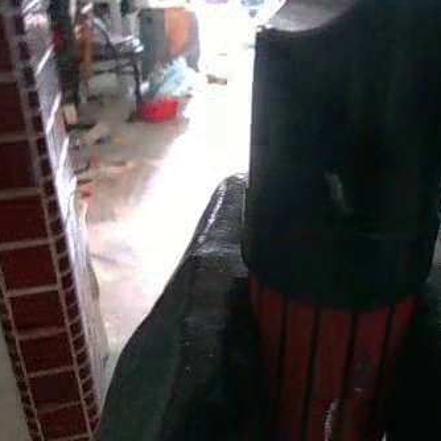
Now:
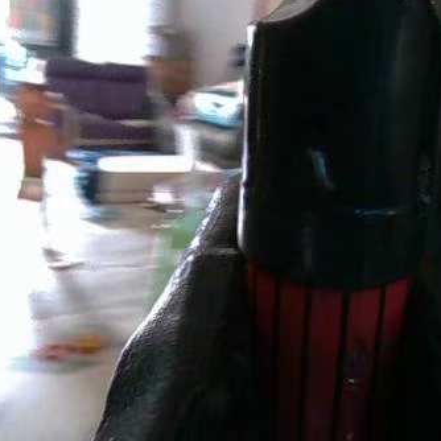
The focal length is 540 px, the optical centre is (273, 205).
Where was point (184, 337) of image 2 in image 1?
on the gripper
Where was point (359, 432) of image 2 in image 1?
on the gripper
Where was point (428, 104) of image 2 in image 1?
on the gripper
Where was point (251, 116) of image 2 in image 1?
on the gripper
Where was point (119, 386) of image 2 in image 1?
on the gripper
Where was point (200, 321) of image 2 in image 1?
on the gripper
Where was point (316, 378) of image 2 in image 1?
on the gripper
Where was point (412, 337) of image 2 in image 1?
on the gripper
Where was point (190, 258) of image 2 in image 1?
on the gripper
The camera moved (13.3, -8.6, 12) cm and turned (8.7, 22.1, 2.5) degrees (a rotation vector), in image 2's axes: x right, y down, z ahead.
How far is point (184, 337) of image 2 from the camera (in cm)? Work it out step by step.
Match in image 1: it moves with the camera, so can't triangulate
Estimated depth ≈ 6.0 cm
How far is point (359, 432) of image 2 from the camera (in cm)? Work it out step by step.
Match in image 1: it moves with the camera, so can't triangulate
Estimated depth ≈ 6.9 cm
